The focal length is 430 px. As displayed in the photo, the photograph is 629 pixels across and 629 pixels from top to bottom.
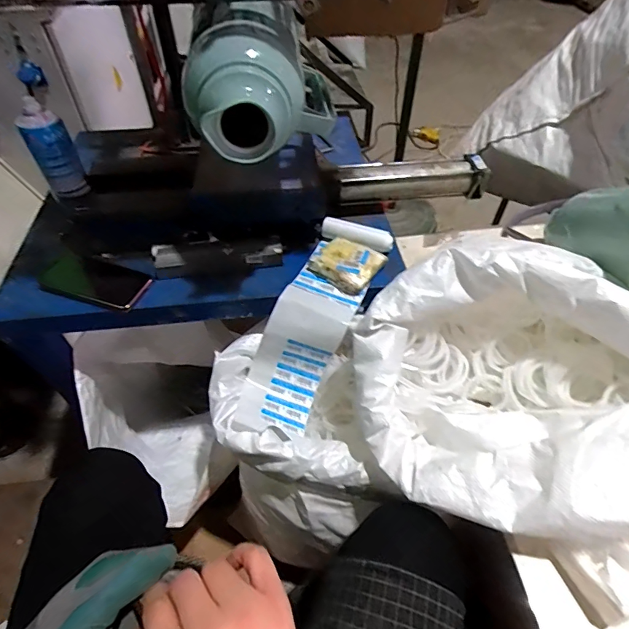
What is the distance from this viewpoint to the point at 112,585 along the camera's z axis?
303 millimetres

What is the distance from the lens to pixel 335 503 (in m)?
0.614

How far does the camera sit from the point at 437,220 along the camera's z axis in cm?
175.9

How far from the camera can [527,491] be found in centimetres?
45.9

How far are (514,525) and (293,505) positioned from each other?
0.315m

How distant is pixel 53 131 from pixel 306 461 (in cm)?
64.3

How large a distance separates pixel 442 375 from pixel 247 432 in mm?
296

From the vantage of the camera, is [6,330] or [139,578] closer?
[139,578]

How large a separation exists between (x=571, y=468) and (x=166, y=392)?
3.435 feet

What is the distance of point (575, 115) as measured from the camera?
0.922m

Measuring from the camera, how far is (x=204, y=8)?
610mm

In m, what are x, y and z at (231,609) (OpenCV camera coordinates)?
(-0.054, 0.192, 0.279)

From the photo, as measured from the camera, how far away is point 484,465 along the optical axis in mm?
491

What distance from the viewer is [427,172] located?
30.03 inches

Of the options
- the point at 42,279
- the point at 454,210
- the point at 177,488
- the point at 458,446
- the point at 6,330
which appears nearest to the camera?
the point at 458,446

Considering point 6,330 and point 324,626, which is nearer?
point 324,626

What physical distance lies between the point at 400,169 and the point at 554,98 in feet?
1.673

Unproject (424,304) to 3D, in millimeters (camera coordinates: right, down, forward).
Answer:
(143, -12, 554)

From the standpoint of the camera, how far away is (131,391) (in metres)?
1.156

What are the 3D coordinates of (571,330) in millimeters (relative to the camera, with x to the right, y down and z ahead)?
(354, 22, 590)

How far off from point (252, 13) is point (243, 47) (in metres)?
0.146

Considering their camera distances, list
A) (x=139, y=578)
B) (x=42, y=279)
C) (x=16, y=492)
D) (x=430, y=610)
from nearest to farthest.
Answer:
(x=139, y=578), (x=430, y=610), (x=42, y=279), (x=16, y=492)

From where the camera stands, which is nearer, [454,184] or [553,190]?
[454,184]
